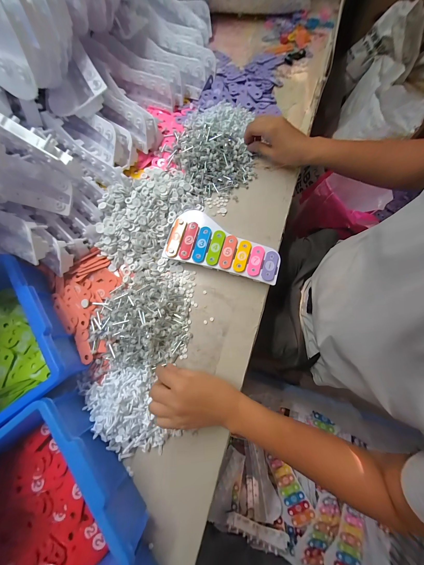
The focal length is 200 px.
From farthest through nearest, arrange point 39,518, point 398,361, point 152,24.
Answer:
point 152,24
point 39,518
point 398,361

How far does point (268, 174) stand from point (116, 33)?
0.467 metres

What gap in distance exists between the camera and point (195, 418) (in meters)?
0.303

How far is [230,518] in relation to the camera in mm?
689

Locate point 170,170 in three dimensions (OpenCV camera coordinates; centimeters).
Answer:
(-9.6, -25.9, 46.6)

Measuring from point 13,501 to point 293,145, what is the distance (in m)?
0.777

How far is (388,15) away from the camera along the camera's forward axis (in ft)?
2.264

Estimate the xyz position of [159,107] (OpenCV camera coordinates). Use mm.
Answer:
(-133, -450, 518)

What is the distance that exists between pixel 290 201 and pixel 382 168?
0.189m

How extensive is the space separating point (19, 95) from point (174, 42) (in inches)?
16.07

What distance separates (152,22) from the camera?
48.5cm

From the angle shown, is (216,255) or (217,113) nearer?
(216,255)

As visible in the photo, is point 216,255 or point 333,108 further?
point 333,108

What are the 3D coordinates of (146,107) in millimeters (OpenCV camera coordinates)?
(-170, -454, 522)

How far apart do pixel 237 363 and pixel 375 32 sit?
1.241 metres

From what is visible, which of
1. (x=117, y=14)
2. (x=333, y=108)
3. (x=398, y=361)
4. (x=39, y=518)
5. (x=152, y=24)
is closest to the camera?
(x=398, y=361)

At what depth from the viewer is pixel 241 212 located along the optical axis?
45.5 cm

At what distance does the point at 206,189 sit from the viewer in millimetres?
466

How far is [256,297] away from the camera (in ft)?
1.318

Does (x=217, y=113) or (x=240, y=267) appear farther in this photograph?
(x=217, y=113)

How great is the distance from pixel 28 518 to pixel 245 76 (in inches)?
40.50

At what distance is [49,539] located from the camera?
29.8 cm

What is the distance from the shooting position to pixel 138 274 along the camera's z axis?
414 millimetres
